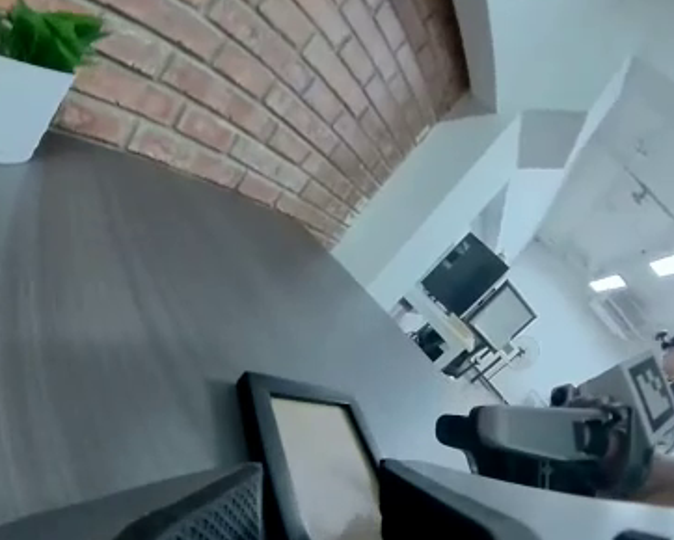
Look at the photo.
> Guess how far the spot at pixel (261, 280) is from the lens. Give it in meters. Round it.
Around 0.34 meters.
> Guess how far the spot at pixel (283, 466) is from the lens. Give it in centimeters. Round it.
Around 13 centimeters.
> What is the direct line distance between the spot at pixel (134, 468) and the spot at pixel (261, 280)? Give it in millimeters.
Around 260 millimeters.
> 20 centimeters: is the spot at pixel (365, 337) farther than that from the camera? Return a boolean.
True
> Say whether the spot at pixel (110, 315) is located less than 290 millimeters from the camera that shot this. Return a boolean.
True
